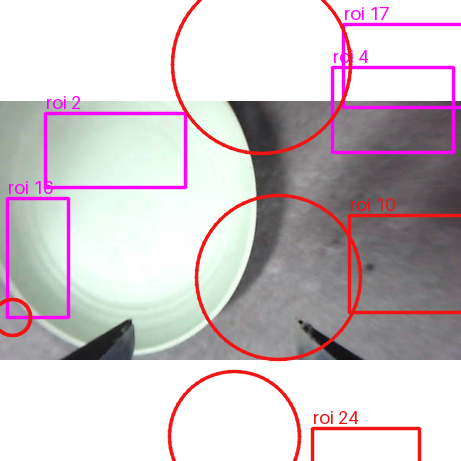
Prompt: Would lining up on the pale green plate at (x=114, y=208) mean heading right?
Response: No

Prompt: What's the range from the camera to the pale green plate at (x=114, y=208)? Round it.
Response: Roughly 24 centimeters from the viewpoint.

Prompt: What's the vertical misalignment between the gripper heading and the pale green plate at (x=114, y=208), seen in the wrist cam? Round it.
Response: Looks like 2 centimeters up.

